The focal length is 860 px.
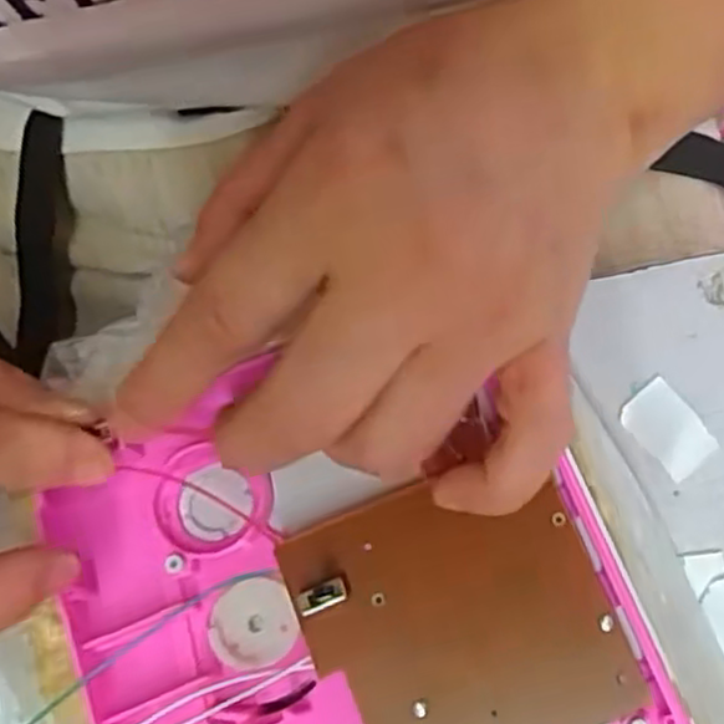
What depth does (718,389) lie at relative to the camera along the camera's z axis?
10.54 inches

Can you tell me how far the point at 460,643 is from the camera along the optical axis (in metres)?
0.219

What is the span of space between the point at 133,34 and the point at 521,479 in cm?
14.4

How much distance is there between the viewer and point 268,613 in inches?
9.34

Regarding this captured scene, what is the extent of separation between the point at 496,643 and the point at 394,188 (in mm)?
116

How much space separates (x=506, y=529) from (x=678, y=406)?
3.22 inches

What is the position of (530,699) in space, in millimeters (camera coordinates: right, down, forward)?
(43, 83, 211)

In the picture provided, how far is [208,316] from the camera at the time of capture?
201mm

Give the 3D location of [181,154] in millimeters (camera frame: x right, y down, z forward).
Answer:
(-62, -75, 325)

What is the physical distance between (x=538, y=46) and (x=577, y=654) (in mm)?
151

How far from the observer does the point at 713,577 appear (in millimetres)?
251

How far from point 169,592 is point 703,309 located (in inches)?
7.29

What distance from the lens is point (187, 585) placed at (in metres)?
0.242

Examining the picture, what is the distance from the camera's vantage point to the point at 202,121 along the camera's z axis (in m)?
0.316

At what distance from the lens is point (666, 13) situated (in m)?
0.209

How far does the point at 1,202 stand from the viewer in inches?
14.41

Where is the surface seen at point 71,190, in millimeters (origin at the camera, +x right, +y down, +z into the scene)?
(-105, -64, 344)

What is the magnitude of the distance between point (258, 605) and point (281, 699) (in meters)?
0.025
